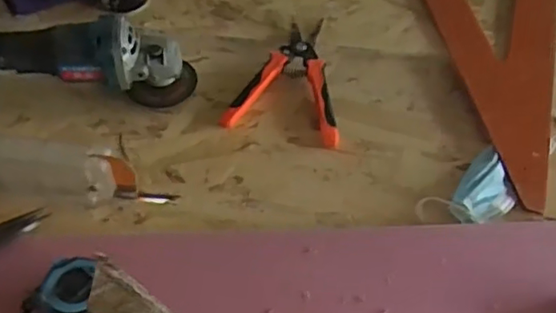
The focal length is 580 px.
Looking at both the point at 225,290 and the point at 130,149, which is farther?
the point at 130,149

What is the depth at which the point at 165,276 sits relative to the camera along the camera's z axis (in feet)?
1.888

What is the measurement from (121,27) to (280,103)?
20.6 centimetres

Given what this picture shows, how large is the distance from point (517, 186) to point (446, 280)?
155 millimetres

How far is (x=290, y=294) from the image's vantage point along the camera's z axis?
1.820 ft

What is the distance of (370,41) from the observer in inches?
31.31

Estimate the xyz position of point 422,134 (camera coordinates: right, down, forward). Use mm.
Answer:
(174, -27, 701)

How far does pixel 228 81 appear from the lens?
74.3 centimetres

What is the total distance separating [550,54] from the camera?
79.6 cm

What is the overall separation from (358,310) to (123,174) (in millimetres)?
272

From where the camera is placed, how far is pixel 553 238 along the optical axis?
2.041 ft

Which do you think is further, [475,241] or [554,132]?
[554,132]

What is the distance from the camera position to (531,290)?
57.2 cm

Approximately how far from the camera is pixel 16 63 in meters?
0.655

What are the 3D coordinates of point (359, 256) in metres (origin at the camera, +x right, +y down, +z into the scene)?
(0.082, 0.101, 0.587)

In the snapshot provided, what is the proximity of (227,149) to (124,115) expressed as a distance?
127mm

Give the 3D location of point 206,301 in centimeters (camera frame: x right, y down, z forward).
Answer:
(-6.9, 14.0, 56.3)

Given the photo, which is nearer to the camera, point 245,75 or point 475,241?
point 475,241

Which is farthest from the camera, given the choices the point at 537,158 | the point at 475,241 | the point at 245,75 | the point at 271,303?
the point at 245,75

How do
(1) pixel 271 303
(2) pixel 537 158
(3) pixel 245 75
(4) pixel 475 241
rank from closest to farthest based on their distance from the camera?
(1) pixel 271 303
(4) pixel 475 241
(2) pixel 537 158
(3) pixel 245 75

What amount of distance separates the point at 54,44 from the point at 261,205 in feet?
0.946

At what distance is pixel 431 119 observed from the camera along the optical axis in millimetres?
716
